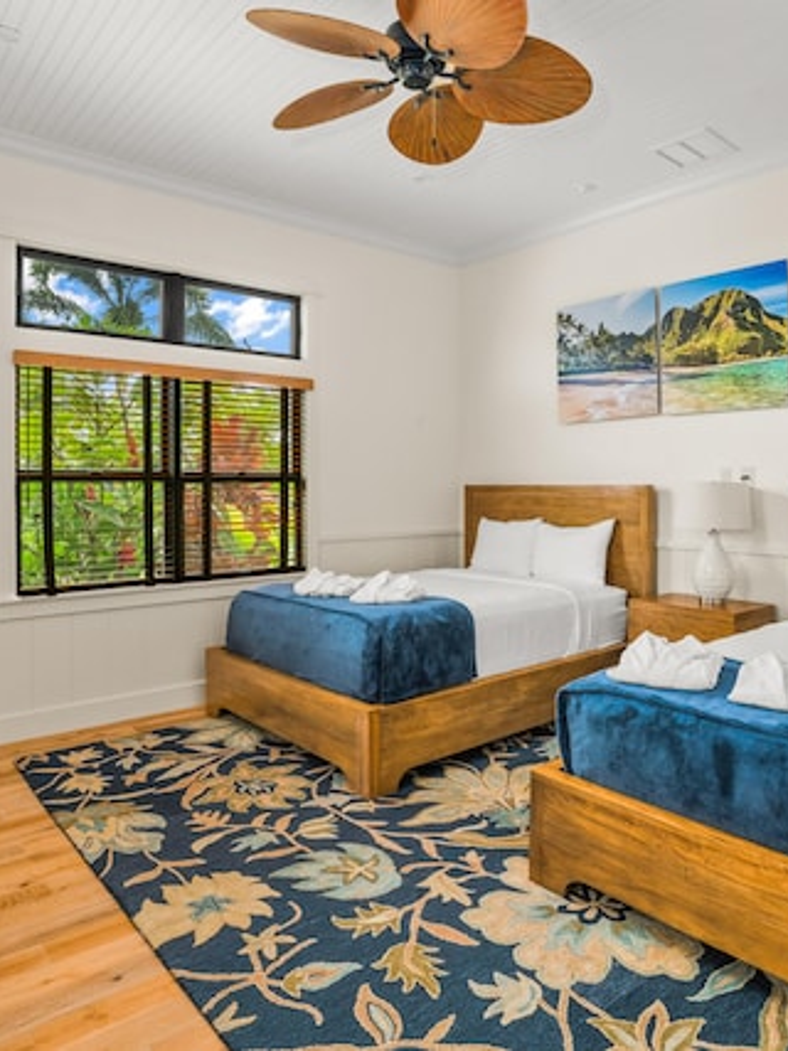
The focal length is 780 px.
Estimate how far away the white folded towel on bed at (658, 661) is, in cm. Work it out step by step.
Endpoints: (619, 657), (723, 667)
Physical span: about 31.5 cm
Span in the image = sqrt((723 - 619)^2 + (667 - 657)^2) = 104 px
Depth = focal length * physical span / span in the image = 780 * 31.5 / 104 = 236.2 cm
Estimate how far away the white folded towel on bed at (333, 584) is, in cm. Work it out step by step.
Endpoints: (296, 580), (359, 589)
Physical span: about 31.6 cm
Span in the image = sqrt((359 - 296)^2 + (589 - 580)^2) = 64 px
Depth = focal length * physical span / span in the image = 780 * 31.6 / 64 = 385.1 cm
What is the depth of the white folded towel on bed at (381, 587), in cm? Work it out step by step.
Endpoints: (347, 597), (422, 590)
Physical span: about 35.4 cm
Span in the image = sqrt((422 - 347)^2 + (597 - 590)^2) = 75 px
Depth = focal length * physical span / span in the image = 780 * 35.4 / 75 = 368.2 cm
